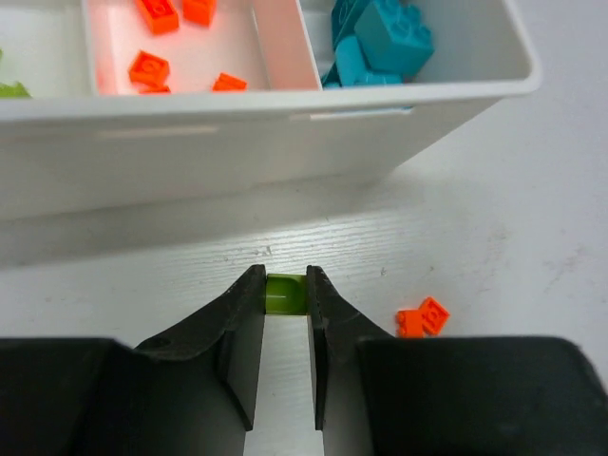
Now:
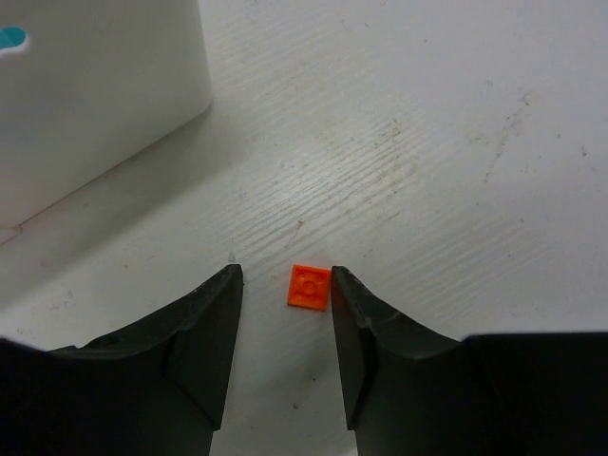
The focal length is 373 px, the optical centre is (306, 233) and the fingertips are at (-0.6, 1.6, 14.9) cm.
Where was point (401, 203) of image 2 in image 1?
[494, 283]
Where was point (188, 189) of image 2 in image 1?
[368, 213]
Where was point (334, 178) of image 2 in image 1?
[460, 248]
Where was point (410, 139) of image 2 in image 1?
[510, 245]
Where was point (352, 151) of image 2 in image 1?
[474, 236]
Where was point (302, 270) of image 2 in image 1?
[432, 303]
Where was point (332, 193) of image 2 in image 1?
[456, 258]
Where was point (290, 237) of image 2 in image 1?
[423, 274]
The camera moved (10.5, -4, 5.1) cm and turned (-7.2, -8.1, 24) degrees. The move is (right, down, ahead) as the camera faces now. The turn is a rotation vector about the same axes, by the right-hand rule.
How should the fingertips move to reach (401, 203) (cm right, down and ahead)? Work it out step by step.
In image 1: (494, 283)
Lens distortion: small
Without the rotation = (494, 283) rotated by (7.2, 8.1, -24) degrees = (560, 140)
Shift in x = 560 - 401 = 159 px
Pixels from centre = 560 - 306 = 254 px
Depth = (focal length * move right - pixels from centre * move ahead) / shift = (373 * 10.5 - 254 * 5.1) / 159 = (3916.5 - 1295.4) / 159 = 2621.1 / 159 = 16.5 cm
Right of the camera = (x - centre x) * depth / focal length = (401 - 306) * 16.5 / 373 = 4.2 cm
Down from the camera = (y - centre y) * depth / focal length = (203 - 233) * 16.5 / 373 = -1.3 cm
From the fingertips = (right, down, depth) - fingertips = (4.2, -1.3, 16.5) - (-0.6, 1.6, 14.9) = (4.8, -2.9, 1.6) cm
Would closing now pinch that exact spot? no
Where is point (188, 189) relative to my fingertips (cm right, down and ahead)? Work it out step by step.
In image 1: (368, 213)
Lens distortion: small
Without the rotation = (368, 213) rotated by (7.2, 8.1, -24) degrees = (400, 129)
Shift in x = 400 - 188 = 212 px
Pixels from centre = 400 - 306 = 94 px
Depth = (focal length * move right - pixels from centre * move ahead) / shift = (373 * 10.5 - 94 * 5.1) / 212 = (3916.5 - 479.4) / 212 = 3437.1 / 212 = 16.2 cm
Right of the camera = (x - centre x) * depth / focal length = (188 - 306) * 16.2 / 373 = -5.1 cm
Down from the camera = (y - centre y) * depth / focal length = (189 - 233) * 16.2 / 373 = -1.9 cm
From the fingertips = (right, down, depth) - fingertips = (-5.1, -1.9, 16.2) - (-0.6, 1.6, 14.9) = (-4.5, -3.5, 1.3) cm
Would closing now pinch that exact spot? no
